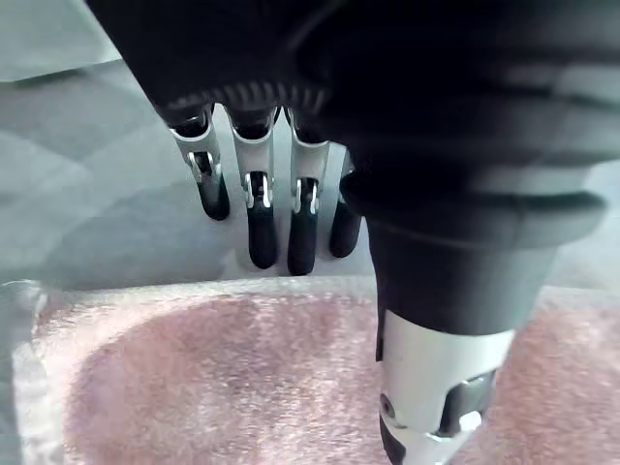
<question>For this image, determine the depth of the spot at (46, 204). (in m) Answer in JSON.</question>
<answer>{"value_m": 0.120}</answer>
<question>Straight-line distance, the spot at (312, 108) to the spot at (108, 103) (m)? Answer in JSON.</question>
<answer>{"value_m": 0.114}</answer>
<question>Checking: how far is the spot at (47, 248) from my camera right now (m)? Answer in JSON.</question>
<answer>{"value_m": 0.117}</answer>
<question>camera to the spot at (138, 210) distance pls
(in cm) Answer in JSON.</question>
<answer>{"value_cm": 12.2}</answer>
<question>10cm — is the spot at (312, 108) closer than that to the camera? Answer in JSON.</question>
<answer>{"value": true}</answer>
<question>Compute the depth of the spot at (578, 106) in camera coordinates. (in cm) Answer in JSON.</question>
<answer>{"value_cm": 4.6}</answer>
